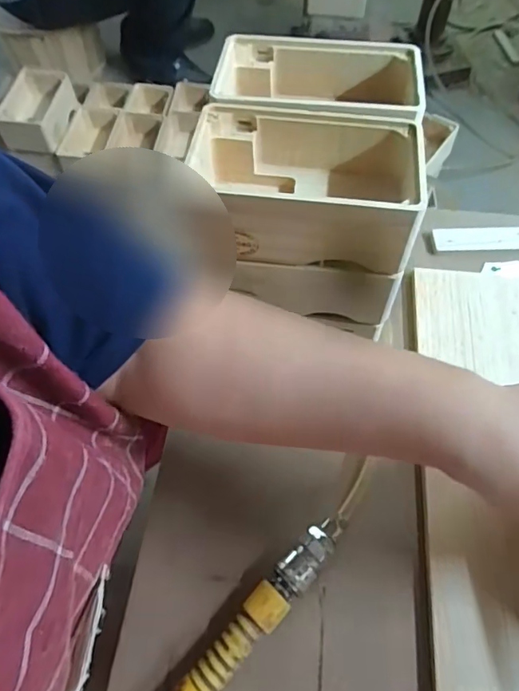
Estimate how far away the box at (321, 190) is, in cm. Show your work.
Endpoints: (185, 160), (426, 182)
Physical size: about 13.9 cm
Size in the image = sqrt((426 - 185)^2 + (182 - 160)^2) = 242 px
Focal length: about 500 px
Depth = focal length * physical size / size in the image = 500 * 13.9 / 242 = 28.7 cm
